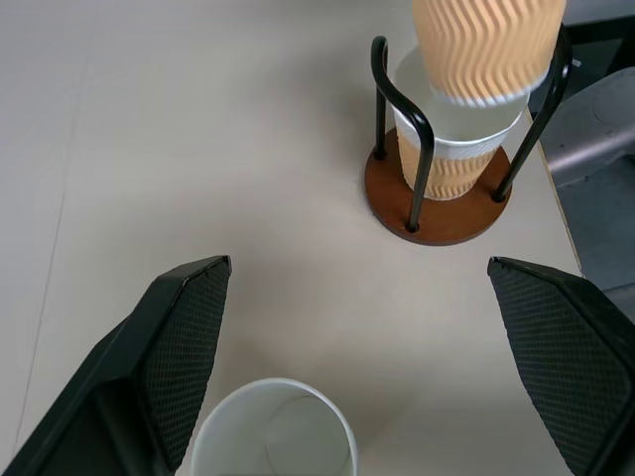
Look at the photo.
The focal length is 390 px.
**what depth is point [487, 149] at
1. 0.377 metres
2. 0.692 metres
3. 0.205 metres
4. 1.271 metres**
3. 0.205 metres

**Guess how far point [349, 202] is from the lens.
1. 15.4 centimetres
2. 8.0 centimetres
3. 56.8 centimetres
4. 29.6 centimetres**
4. 29.6 centimetres

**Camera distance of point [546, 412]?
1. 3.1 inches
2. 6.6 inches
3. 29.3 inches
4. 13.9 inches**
1. 3.1 inches

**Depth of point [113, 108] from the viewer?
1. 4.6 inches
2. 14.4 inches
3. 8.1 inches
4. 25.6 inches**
2. 14.4 inches

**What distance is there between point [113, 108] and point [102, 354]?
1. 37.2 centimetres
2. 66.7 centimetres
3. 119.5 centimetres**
1. 37.2 centimetres

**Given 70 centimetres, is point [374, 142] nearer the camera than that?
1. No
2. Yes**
2. Yes

